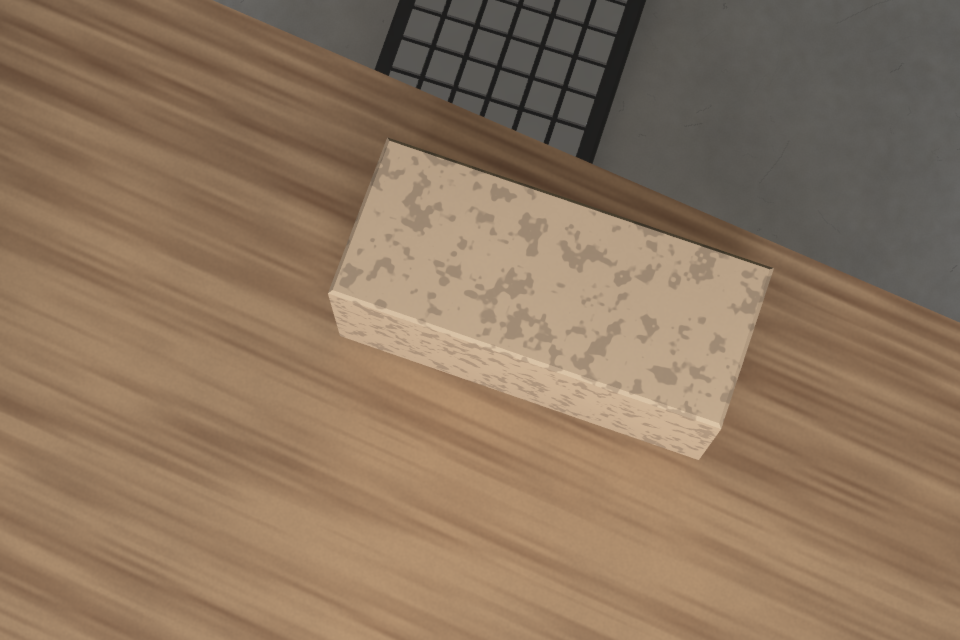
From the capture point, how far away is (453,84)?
107.6cm

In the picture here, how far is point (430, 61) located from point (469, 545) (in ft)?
2.217

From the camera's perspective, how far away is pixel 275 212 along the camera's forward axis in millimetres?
447

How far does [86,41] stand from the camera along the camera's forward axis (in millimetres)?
456

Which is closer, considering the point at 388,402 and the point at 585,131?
the point at 388,402

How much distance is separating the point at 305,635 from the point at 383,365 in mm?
62

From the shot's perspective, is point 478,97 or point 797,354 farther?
point 478,97

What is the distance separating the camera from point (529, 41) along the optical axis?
3.555ft

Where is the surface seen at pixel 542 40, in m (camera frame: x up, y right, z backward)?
(0.154, 0.034, -1.084)

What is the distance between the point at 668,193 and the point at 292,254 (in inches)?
25.71

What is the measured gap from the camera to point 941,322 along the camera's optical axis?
0.442 metres

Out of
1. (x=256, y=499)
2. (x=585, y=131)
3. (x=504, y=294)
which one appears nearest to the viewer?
(x=504, y=294)

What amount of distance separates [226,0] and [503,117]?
17.3 cm

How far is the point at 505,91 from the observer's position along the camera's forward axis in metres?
1.074

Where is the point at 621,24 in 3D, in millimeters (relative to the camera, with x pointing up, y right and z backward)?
(163, 78, -1086)

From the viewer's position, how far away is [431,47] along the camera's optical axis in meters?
1.082

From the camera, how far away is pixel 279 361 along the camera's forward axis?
1.440ft

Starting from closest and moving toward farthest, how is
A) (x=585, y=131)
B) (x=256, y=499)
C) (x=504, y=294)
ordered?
(x=504, y=294)
(x=256, y=499)
(x=585, y=131)

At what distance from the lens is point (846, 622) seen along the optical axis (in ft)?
1.400

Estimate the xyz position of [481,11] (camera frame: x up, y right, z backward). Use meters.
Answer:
(0.171, 0.001, -1.087)

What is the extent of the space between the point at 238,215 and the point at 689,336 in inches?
4.41

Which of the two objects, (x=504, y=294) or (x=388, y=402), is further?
(x=388, y=402)

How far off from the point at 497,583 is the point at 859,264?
67.9 cm
